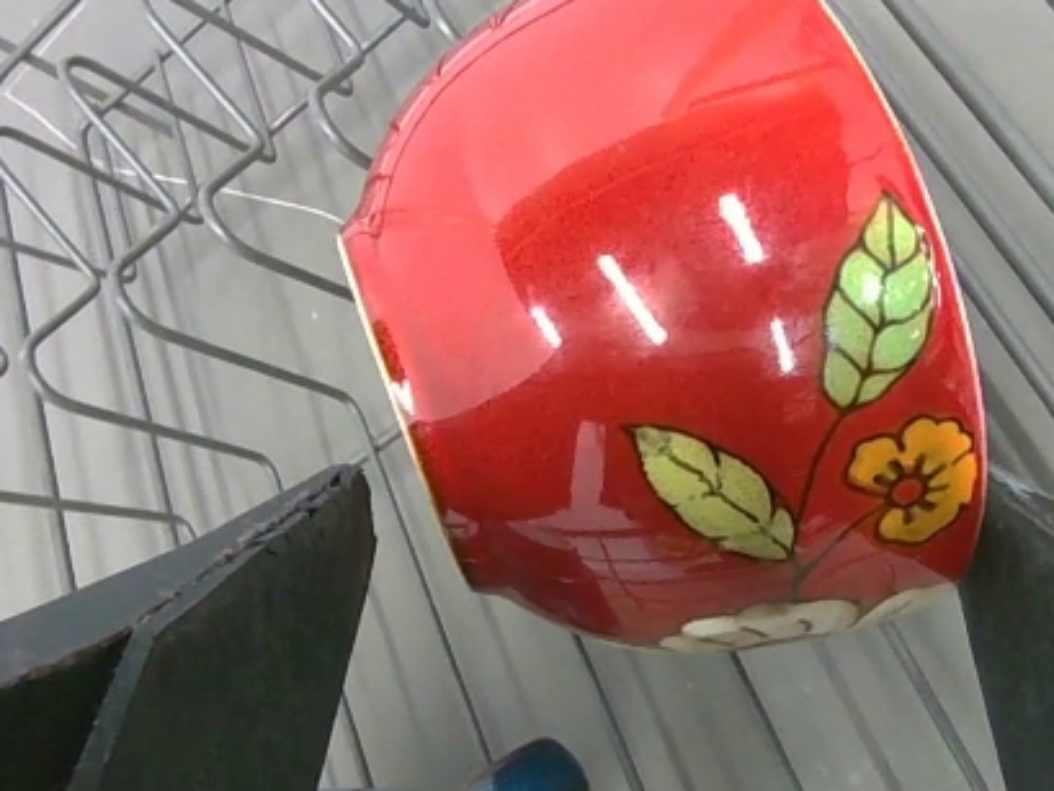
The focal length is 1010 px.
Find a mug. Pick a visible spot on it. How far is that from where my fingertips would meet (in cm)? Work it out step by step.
Where the fingertips would meet: at (656, 489), depth ~ 14.9 cm
Mug: at (645, 253), depth ~ 10.1 cm
Ahead = object depth - fingertip depth = 10.1 - 14.9 = -4.8 cm
Right of the fingertips ~ -0.1 cm
Down from the fingertips ~ -3.0 cm
Distance = sqrt(ahead**2 + right**2 + down**2) = sqrt((-4.8)**2 + (-0.1)**2 + (-3.0)**2) = 5.7 cm
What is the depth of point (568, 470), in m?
0.107
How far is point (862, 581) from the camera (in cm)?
11.6
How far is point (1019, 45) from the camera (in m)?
0.217
